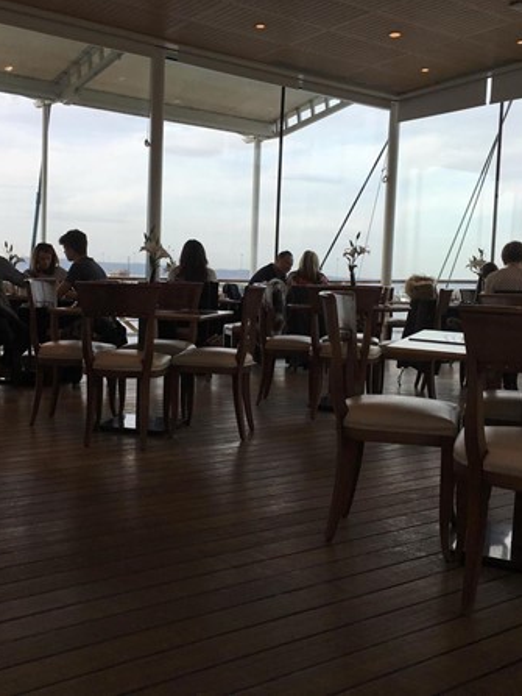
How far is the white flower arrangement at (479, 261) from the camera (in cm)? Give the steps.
Opposite edges: (483, 250), (470, 272)
Actual span: about 35.0 cm
Apparent span = sqrt((483 - 470)^2 + (272 - 250)^2) = 26 px
Focal length: about 720 px
Distance from the camera = focal length * actual span / apparent span = 720 * 35.0 / 26 = 969.2 cm
